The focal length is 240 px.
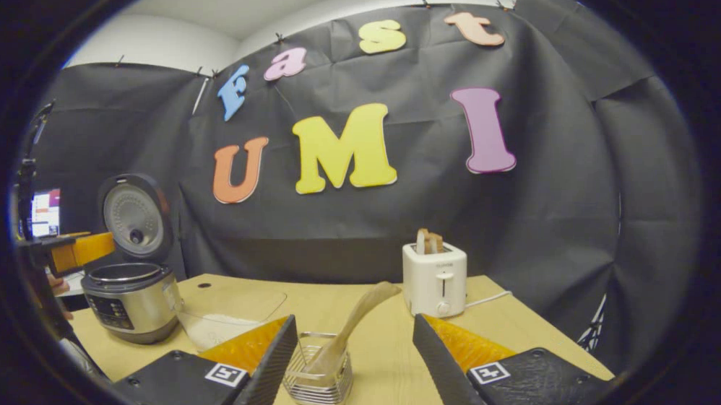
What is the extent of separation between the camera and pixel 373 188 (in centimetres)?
71.0

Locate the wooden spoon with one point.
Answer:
[354, 323]

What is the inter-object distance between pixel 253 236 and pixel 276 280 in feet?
0.682

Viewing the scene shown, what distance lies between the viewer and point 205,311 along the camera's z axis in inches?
18.65

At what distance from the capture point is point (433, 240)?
53.8 cm

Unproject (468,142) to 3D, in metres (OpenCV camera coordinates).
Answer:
(0.309, -0.203, 0.615)

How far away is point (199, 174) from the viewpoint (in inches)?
38.08

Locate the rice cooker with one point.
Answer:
[130, 300]

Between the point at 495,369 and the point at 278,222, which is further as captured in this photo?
the point at 278,222

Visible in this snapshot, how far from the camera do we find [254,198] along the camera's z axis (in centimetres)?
84.7

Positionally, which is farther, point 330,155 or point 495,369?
point 330,155

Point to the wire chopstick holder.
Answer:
(318, 383)

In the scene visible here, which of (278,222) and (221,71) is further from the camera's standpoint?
(221,71)

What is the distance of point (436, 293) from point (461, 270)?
0.245 ft

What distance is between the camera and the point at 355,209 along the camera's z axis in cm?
72.6

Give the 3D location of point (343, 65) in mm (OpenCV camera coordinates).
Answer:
(-58, -630, 800)

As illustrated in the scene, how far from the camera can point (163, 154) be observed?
92.1cm

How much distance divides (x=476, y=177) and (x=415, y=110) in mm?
294

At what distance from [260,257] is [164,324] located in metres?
0.540

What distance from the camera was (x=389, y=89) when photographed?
72.1 centimetres
